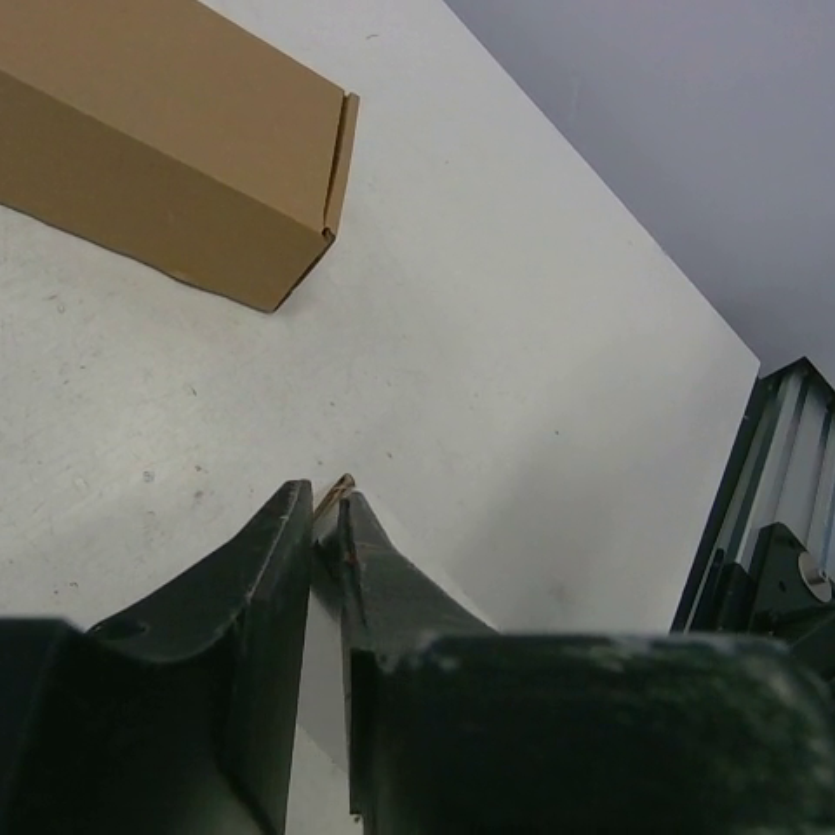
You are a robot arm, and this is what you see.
Input: Say whether the arm needs to shift left or right to align with the brown cardboard box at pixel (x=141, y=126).
Output: Left.
Input: I need the approach-axis distance from the fingertips to the brown cardboard box. In inches, please.
Output: Approx. 5.0 in.
